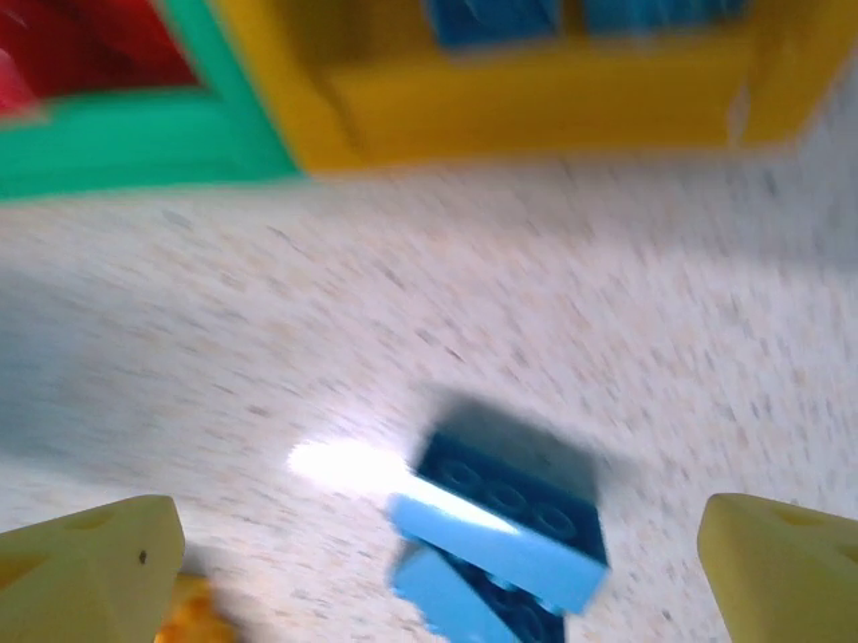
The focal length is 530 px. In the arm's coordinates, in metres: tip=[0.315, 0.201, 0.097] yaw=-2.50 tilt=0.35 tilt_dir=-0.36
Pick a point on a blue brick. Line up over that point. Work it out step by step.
Blue brick: pixel (469, 505)
Going straight down, the gripper lands at: (486, 388)
Error right in the picture ≈ -0.002 m
Error up in the picture ≈ -0.026 m
Picture right, in the arm's axes = (cos(yaw), sin(yaw)) = (cos(-2.50), sin(-2.50)) = (-0.801, -0.598)
Picture up, in the arm's axes = (-sin(yaw), cos(yaw)) = (0.598, -0.801)
Move = error right * picture right + error up * picture up = -0.002 * (-0.801, -0.598) + (-0.026) * (0.598, -0.801) = (-0.014, 0.022) m
Goal = tip + move = (0.315, 0.201) + (-0.014, 0.022) = (0.301, 0.223) m
Length of the move = sqrt((-0.014)^2 + 0.022^2) = 0.026 m
Lined up to begin with (within 0.02 m)? 0.026 >= 0.02, so no
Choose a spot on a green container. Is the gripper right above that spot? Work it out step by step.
Green container: pixel (209, 133)
Going straight down, the gripper lands at: (486, 388)
Error right in the picture ≈ -0.067 m
Error up in the picture ≈ 0.077 m
Picture right, in the arm's axes = (cos(yaw), sin(yaw)) = (cos(-2.50), sin(-2.50)) = (-0.801, -0.598)
Picture up, in the arm's axes = (-sin(yaw), cos(yaw)) = (0.598, -0.801)
Move = error right * picture right + error up * picture up = -0.067 * (-0.801, -0.598) + 0.077 * (0.598, -0.801) = (0.100, -0.022) m
Goal = tip + move = (0.315, 0.201) + (0.100, -0.022) = (0.415, 0.179) m
Length of the move = sqrt(0.100^2 + (-0.022)^2) = 0.102 m
Lined up (within 0.02 m)? 0.102 >= 0.02, so no
